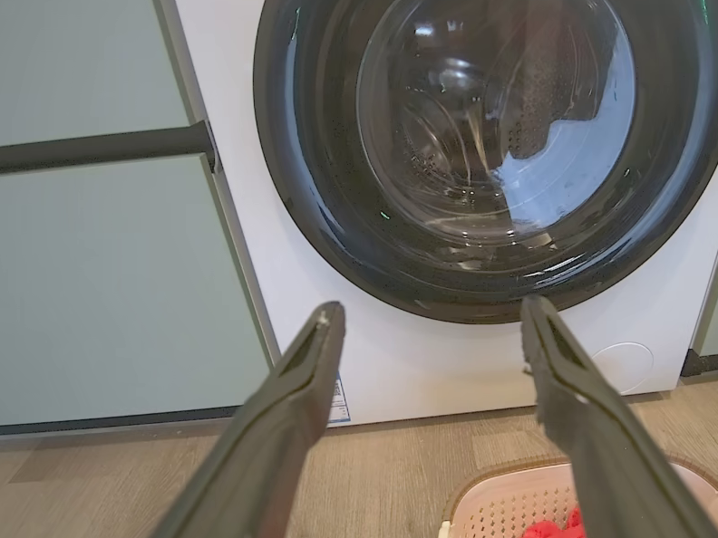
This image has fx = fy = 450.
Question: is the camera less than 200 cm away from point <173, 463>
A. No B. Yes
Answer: B. Yes

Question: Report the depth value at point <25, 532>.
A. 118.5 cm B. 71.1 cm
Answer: B. 71.1 cm

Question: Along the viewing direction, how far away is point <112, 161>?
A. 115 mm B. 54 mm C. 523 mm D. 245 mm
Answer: C. 523 mm

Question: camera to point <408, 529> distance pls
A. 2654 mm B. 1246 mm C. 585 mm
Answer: C. 585 mm

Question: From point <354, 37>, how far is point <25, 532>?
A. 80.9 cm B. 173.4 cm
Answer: A. 80.9 cm

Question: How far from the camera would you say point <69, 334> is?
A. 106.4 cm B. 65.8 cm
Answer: B. 65.8 cm

